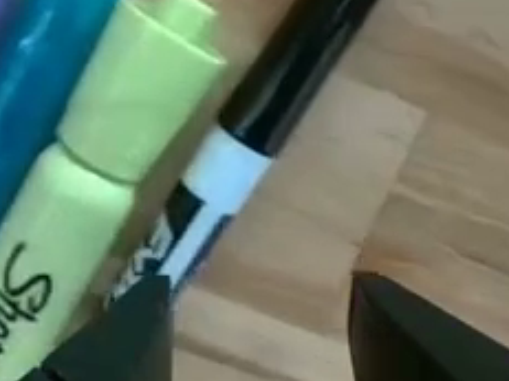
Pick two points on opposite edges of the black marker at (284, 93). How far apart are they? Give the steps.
Real span ~ 1.0 cm
Endpoints: (250, 71), (305, 107)
Span in pixels = sqrt((305 - 250)**2 + (107 - 71)**2) = 66 px
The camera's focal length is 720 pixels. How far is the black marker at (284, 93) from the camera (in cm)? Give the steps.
Distance = focal length * real span / span in pixels = 720 * 1.0 / 66 = 10.9 cm
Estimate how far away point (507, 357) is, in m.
0.076
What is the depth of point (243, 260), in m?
0.124
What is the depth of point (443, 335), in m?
0.083
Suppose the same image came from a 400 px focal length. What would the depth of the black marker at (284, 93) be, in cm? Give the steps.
Distance = focal length * real span / span in pixels = 400 * 1.0 / 66 = 6.1 cm
